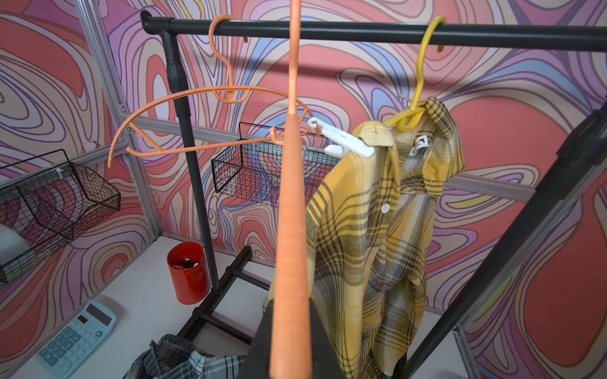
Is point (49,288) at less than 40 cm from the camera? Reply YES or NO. NO
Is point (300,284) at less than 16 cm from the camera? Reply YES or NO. YES
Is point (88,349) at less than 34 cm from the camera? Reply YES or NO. NO
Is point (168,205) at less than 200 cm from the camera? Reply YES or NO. YES
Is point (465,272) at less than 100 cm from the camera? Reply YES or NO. YES
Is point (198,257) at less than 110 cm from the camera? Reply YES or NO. YES
